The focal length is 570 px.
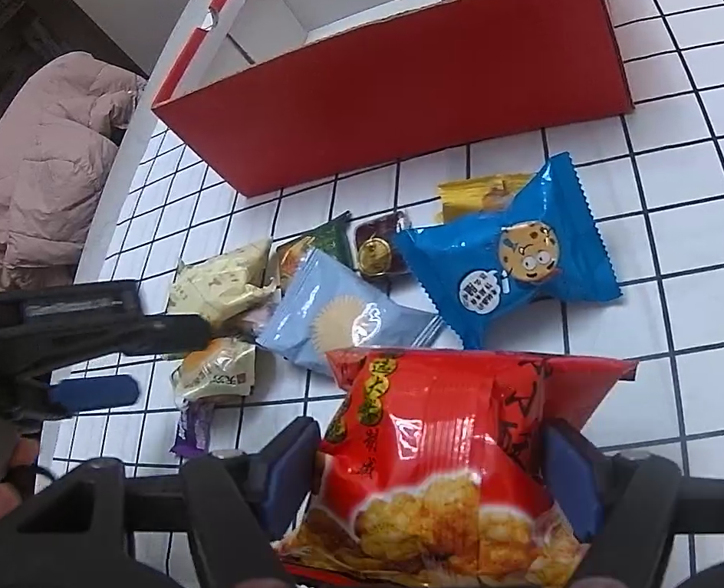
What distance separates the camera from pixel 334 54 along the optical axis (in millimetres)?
278

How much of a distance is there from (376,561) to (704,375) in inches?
6.63

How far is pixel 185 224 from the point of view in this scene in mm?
452

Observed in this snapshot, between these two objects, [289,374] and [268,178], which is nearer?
[289,374]

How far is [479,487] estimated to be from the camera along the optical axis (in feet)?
0.37

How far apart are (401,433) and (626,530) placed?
65 mm

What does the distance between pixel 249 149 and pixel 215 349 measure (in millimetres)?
136

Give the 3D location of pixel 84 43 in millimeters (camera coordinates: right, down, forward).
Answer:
(-1468, -1271, 2503)

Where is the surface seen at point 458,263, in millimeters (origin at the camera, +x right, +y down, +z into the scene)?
(42, -13, 246)

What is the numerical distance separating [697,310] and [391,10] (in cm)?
36.8

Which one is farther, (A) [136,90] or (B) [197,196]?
(A) [136,90]

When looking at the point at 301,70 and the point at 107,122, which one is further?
the point at 107,122

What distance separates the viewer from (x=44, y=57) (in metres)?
2.83

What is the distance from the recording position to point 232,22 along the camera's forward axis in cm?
40.8

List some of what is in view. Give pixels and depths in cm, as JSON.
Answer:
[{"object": "light blue packet", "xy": [342, 323], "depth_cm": 28.4}, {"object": "red snack bag", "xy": [445, 464], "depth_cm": 11.7}, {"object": "blue cookie packet", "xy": [511, 265], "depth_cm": 23.5}, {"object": "open red box", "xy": [415, 89], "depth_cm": 29.4}]

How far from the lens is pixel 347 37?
0.26m

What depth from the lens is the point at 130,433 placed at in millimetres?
373

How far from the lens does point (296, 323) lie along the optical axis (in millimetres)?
300
